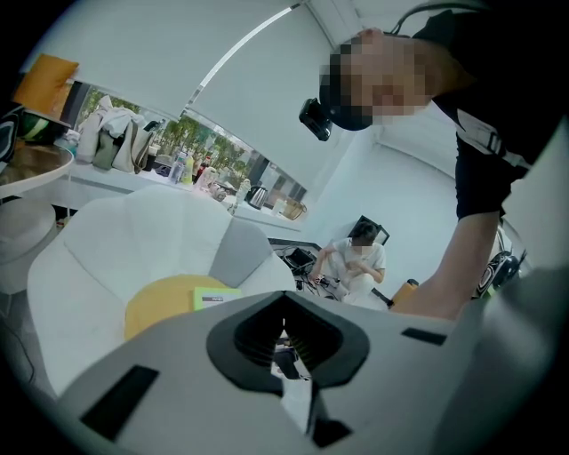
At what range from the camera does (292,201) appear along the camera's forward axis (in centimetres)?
184.7

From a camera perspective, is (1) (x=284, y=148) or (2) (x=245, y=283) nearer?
(2) (x=245, y=283)

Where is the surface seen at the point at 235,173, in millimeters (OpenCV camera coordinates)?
(-525, -586, 1375)

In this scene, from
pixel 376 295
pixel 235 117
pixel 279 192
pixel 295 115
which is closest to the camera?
pixel 235 117

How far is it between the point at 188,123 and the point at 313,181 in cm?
172.9

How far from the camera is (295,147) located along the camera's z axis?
1397 millimetres

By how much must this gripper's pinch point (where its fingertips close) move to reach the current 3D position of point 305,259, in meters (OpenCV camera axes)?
(0.279, 0.370, 1.548)

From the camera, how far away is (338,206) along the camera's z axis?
2.751m

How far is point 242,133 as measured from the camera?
953 millimetres

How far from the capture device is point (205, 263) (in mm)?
528

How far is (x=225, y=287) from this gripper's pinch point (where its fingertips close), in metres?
0.520

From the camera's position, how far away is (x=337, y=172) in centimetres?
194.8

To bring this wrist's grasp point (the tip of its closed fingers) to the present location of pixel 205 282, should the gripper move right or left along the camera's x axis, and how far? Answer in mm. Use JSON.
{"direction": "left", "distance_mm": 323}

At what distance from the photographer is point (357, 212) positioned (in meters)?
2.607

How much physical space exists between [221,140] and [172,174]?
26.33 inches

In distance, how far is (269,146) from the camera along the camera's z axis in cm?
118.7

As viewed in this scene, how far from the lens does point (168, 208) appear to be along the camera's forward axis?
0.455 m

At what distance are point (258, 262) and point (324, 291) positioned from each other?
115.5cm

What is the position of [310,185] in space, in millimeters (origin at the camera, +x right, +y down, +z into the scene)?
(429, -639, 1985)

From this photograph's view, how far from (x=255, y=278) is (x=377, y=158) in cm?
337.8

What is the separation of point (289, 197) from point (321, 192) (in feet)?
1.698

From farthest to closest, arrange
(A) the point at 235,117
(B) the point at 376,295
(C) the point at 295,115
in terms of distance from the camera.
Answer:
1. (B) the point at 376,295
2. (C) the point at 295,115
3. (A) the point at 235,117

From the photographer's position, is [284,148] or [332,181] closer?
[284,148]

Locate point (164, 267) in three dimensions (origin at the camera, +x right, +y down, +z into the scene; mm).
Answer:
(-436, 149, 386)

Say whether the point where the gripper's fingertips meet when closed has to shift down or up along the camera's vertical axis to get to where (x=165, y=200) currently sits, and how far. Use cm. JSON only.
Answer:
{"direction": "up", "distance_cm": 16.5}

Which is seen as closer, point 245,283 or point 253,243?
point 245,283

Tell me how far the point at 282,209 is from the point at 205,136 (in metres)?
1.214
